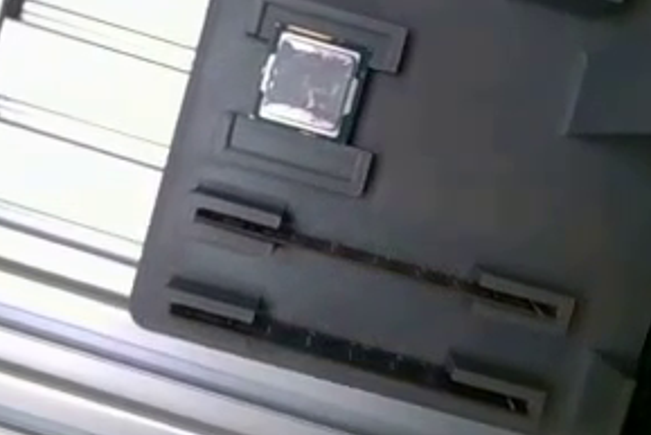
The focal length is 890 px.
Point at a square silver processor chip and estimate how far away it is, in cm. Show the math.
Pixel: (309, 75)
Endpoints: (265, 71), (356, 96)
Apparent size = √((356 - 265)² + (96 - 71)²) = 94 px
True size ≈ 3.4 cm
Depth = focal length · true size / apparent size = 890 · 3.4 / 94 = 32.2 cm
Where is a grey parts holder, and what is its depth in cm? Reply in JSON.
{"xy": [465, 258], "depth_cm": 33.7}
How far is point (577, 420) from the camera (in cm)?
34.2
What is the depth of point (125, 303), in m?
0.349
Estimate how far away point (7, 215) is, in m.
0.347
